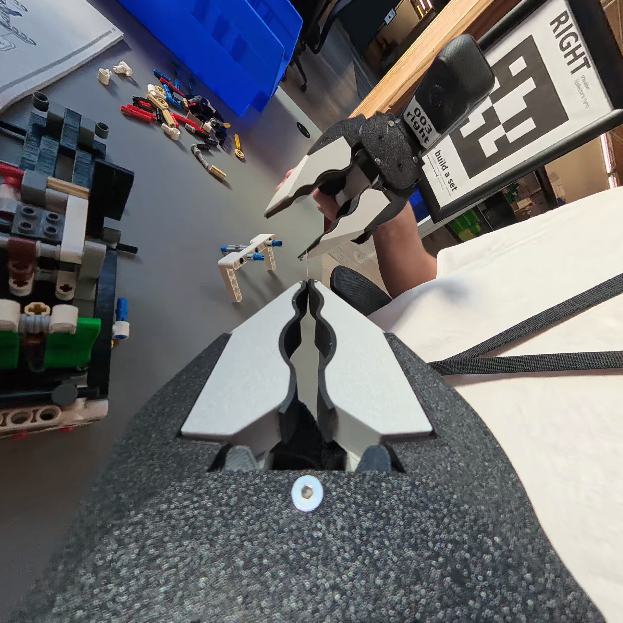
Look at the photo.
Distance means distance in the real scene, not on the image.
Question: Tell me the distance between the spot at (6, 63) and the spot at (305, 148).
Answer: 38.4 cm.

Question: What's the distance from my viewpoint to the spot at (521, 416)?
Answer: 21.9 cm.

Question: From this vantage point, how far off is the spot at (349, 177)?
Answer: 26.4 cm.

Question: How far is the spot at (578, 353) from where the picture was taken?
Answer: 21.3 cm.

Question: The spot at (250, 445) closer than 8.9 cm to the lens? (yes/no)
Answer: Yes.

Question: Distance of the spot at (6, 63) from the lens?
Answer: 18.0 cm.

